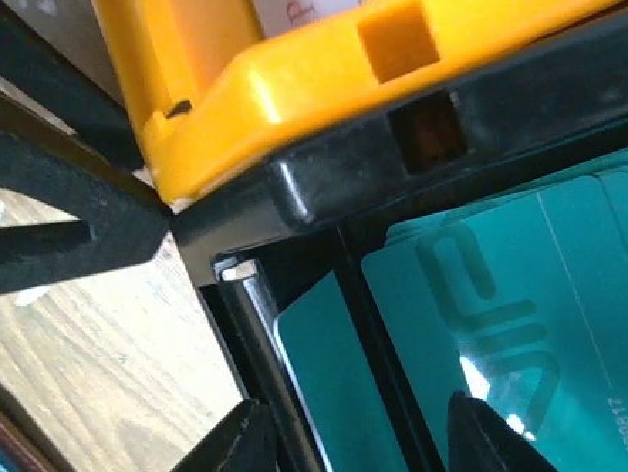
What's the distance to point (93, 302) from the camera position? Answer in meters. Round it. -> Roughly 0.16m.
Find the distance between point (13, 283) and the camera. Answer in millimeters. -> Estimated at 107mm.
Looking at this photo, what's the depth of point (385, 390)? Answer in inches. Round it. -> I'd say 5in.
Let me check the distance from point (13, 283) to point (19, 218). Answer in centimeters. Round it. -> Best guess: 6cm.
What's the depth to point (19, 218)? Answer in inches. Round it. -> It's 6in away.
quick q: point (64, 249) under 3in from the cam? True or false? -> false
